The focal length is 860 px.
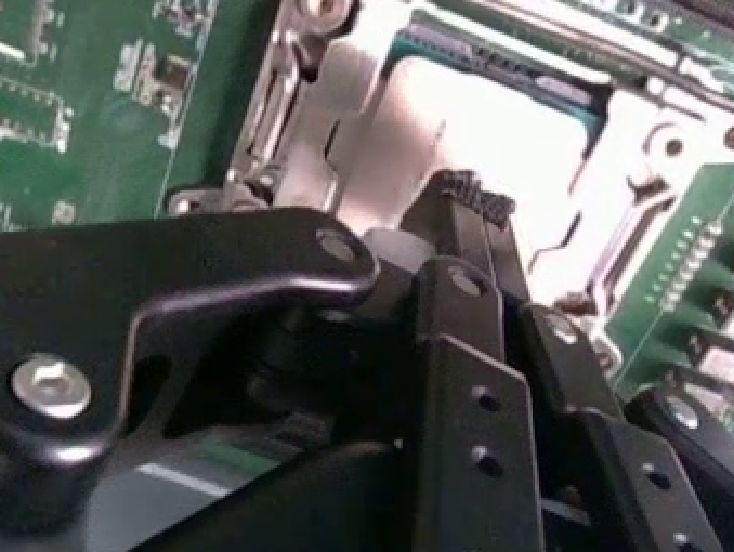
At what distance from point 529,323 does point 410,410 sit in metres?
0.038

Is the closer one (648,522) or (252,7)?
(648,522)

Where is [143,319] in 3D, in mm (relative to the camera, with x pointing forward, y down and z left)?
(86, 4, 22)

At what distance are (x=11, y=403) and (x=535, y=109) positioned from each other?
112mm

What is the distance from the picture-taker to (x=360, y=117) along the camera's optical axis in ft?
0.526

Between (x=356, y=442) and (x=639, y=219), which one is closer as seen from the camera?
(x=356, y=442)

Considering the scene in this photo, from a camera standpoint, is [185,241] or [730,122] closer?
[185,241]

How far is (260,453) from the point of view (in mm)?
206

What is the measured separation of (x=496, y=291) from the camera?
12.2cm

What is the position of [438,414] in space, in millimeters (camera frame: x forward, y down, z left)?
(86, 14, -7)

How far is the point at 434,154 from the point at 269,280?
0.069 m

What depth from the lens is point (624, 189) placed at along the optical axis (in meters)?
0.163

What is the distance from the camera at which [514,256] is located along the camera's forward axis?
0.464ft

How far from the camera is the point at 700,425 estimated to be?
118 millimetres

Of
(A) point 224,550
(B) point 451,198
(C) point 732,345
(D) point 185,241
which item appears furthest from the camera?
(C) point 732,345

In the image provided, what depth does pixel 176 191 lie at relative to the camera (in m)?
0.177

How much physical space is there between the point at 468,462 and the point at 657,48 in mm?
105

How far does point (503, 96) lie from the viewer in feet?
0.508

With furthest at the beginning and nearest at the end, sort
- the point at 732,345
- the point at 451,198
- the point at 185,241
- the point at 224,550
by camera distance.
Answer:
1. the point at 732,345
2. the point at 451,198
3. the point at 185,241
4. the point at 224,550

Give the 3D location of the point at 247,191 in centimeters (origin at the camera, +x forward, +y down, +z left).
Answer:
(17.0, -1.7, 2.3)

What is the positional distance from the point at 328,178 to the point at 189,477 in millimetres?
86

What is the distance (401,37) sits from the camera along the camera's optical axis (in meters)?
0.155

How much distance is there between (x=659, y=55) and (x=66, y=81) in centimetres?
11.4
